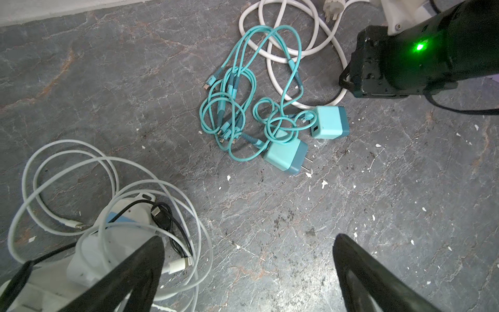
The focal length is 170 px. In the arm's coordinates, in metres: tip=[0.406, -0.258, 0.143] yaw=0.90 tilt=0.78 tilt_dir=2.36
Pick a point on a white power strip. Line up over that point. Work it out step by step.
White power strip: at (89, 251)
Where the gripper would land: (236, 226)
Offset right in the picture ≈ -0.108 m
Offset up in the picture ≈ -0.008 m
Picture right, in the arm's axes = (cos(yaw), sin(yaw)) = (cos(0.90), sin(0.90)) = (0.622, 0.783)
Picture up, in the arm's axes = (-sin(yaw), cos(yaw)) = (-0.783, 0.622)
Move = offset right * picture right + offset up * picture up = -0.108 * (0.622, 0.783) + (-0.008) * (-0.783, 0.622) = (-0.061, -0.090) m
Target = tip + move = (0.406, -0.258) + (-0.061, -0.090) = (0.345, -0.348) m
Length of the move = sqrt((-0.061)^2 + (-0.090)^2) = 0.109 m
Already lined up (within 0.02 m)? 0.109 >= 0.02, so no
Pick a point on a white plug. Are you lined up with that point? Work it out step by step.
White plug: at (330, 10)
Where the gripper would land: (236, 226)
Offset right in the picture ≈ 0.162 m
Offset up in the picture ≈ 0.334 m
Picture right, in the arm's axes = (cos(yaw), sin(yaw)) = (cos(0.90), sin(0.90)) = (0.622, 0.783)
Picture up, in the arm's axes = (-sin(yaw), cos(yaw)) = (-0.783, 0.622)
Move = offset right * picture right + offset up * picture up = 0.162 * (0.622, 0.783) + 0.334 * (-0.783, 0.622) = (-0.161, 0.335) m
Target = tip + move = (0.406, -0.258) + (-0.161, 0.335) = (0.245, 0.077) m
Length of the move = sqrt((-0.161)^2 + 0.335^2) = 0.372 m
Lined up (within 0.02 m)? 0.372 >= 0.02, so no
